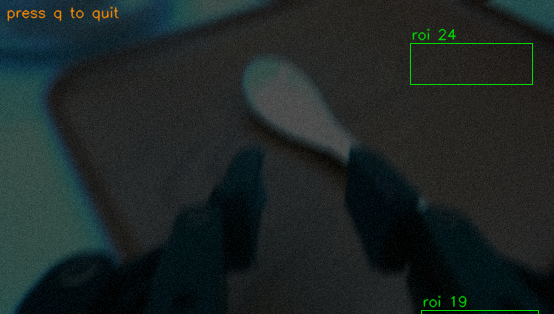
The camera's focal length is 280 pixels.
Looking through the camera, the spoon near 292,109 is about 7.1 inches away.
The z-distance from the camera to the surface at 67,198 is 5.6 inches.
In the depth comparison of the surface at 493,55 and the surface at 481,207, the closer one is the surface at 481,207.
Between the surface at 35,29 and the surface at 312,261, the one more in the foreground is the surface at 312,261.
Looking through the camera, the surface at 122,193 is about 5.8 inches away.
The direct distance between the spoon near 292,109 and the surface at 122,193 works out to 4.2 inches.
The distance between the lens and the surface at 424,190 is 6.4 inches.
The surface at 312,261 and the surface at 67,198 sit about 5.0 inches from each other.
